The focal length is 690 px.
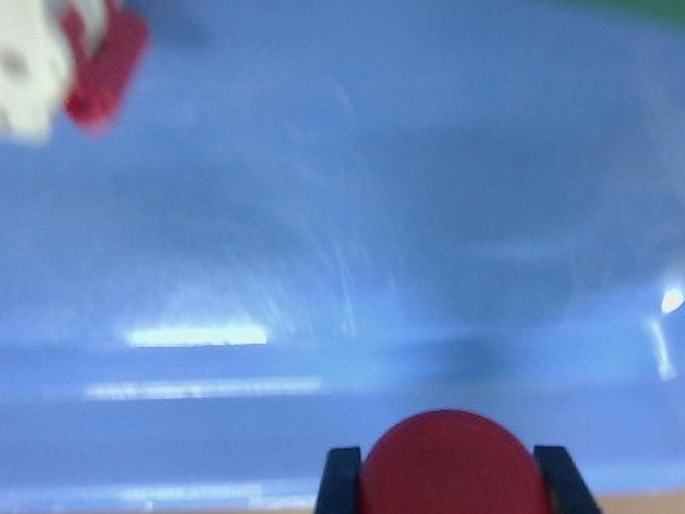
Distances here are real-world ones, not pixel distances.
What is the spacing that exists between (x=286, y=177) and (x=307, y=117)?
1.8 centimetres

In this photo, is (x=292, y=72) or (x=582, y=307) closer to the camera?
(x=292, y=72)

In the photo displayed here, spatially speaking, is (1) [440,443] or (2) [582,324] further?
(2) [582,324]

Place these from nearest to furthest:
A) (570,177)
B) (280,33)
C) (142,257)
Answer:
(280,33)
(570,177)
(142,257)

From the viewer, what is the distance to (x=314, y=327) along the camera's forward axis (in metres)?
0.205

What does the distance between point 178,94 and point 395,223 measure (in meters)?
0.060

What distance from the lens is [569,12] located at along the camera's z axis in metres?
0.131

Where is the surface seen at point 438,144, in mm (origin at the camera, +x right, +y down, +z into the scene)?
(22, -26, 156)

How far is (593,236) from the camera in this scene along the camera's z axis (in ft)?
0.580

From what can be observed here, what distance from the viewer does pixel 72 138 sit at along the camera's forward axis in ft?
0.513

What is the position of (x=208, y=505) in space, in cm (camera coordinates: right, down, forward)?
(-4.2, 7.8, 22.4)

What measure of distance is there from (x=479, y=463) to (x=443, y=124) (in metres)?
0.072

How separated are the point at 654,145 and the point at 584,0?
0.085m

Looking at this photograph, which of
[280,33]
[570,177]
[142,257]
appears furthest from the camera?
[142,257]

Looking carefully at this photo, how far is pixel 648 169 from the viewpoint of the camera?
0.525 feet

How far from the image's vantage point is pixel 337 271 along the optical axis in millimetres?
187

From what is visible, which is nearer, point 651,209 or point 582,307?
point 651,209

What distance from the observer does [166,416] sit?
0.744ft

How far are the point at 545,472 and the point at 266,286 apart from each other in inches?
3.47

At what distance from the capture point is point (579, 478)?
13.7 centimetres

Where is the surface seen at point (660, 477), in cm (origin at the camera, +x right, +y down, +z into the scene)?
(10.0, 7.0, 21.5)

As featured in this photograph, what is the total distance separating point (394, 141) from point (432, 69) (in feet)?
0.066

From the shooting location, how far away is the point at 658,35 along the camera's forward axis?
0.134m
